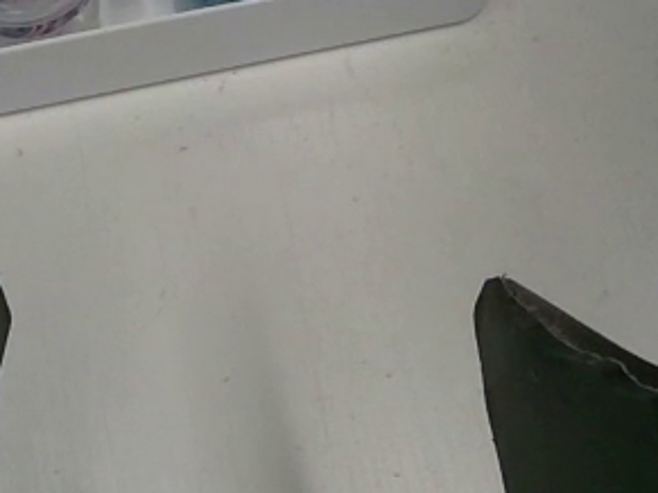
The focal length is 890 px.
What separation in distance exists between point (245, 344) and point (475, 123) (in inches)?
5.18

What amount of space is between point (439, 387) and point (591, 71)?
154mm

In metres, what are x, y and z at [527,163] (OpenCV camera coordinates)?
(0.080, -0.034, 0.360)

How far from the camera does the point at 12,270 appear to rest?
331 mm

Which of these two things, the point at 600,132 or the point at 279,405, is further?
the point at 600,132

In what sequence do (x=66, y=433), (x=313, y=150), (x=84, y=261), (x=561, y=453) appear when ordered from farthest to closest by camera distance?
(x=313, y=150) → (x=84, y=261) → (x=66, y=433) → (x=561, y=453)

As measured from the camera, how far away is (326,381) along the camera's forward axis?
12.72 inches

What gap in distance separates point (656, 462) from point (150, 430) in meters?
0.25

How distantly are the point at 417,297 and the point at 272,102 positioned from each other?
0.329 feet

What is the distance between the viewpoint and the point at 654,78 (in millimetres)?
379

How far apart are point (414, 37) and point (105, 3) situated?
135 mm

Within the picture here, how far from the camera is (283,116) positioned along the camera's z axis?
36.2cm

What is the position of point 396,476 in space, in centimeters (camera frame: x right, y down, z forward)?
(2.3, 7.9, 31.2)

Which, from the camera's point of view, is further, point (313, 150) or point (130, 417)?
point (313, 150)

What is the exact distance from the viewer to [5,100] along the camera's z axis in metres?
0.34

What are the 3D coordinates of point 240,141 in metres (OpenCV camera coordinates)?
(-0.036, -0.043, 0.357)

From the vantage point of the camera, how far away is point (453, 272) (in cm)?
34.1

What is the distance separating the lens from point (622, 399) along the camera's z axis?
9.6cm

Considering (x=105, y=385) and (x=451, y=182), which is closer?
(x=105, y=385)

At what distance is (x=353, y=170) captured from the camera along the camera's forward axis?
0.35 metres

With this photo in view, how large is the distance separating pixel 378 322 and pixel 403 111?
9.1 cm

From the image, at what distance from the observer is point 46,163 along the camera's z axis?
1.142 feet

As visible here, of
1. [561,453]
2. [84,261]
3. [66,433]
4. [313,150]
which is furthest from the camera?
[313,150]
